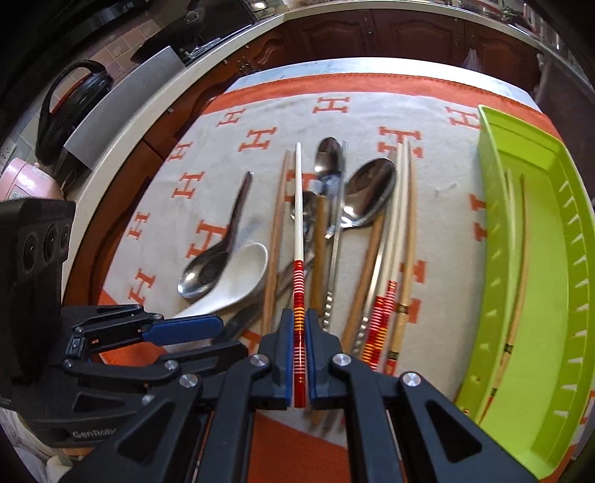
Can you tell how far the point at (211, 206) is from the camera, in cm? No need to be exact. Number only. 24
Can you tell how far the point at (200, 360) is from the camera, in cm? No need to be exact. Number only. 11
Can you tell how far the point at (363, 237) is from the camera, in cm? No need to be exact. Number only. 17
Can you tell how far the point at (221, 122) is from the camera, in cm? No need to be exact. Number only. 33
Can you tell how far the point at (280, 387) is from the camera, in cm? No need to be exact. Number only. 7
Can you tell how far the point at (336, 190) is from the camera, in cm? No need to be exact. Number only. 18
